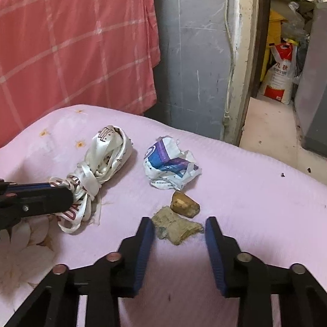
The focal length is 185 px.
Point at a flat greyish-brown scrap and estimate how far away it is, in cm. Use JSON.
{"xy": [176, 229], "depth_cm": 11.4}
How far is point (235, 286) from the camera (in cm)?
6.2
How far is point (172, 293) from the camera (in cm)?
8.9
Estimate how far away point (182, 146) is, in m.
0.170
